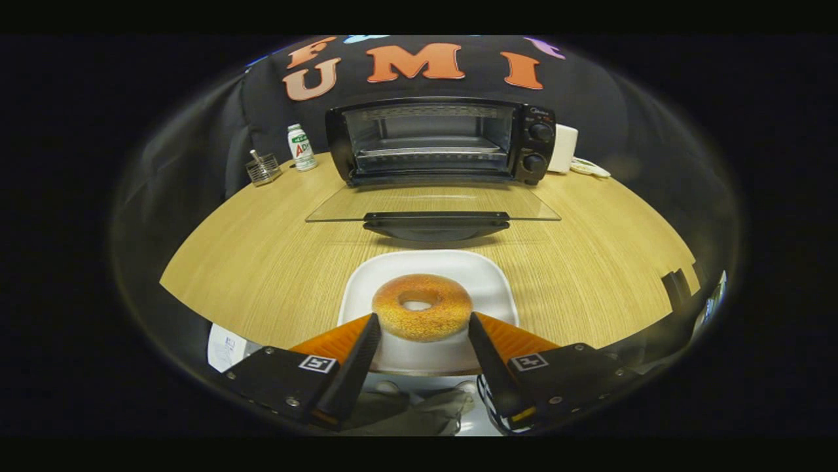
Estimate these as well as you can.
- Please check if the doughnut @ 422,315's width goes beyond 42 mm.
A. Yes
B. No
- A
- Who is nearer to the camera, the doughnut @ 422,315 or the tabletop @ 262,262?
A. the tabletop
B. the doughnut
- B
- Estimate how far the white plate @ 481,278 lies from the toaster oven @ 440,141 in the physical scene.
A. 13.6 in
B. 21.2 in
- A
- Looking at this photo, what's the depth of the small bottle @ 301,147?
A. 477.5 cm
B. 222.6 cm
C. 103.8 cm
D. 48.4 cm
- D
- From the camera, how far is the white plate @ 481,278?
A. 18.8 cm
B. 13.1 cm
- A
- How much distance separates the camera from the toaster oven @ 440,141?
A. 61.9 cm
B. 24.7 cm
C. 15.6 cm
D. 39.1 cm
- D
